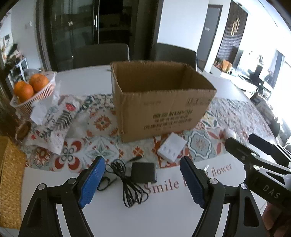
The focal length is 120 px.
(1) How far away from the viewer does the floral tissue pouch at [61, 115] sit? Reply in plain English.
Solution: Depth: 26.2 cm.
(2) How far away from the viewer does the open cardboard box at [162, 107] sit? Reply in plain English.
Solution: Depth: 22.7 cm.
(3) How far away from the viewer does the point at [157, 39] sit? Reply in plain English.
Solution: Depth: 120.6 cm.
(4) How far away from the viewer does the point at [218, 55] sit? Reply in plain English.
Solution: Depth: 211.5 cm.
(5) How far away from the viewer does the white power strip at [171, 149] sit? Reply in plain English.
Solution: Depth: 27.5 cm.
